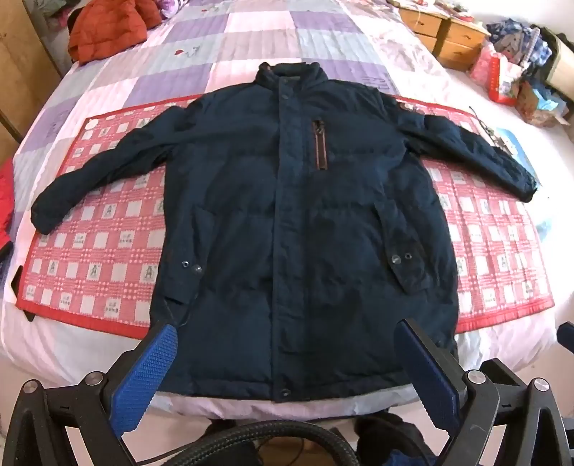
distance from camera to pixel (332, 324):
11.6 inches
pixel of the red checked mat:
(107, 229)
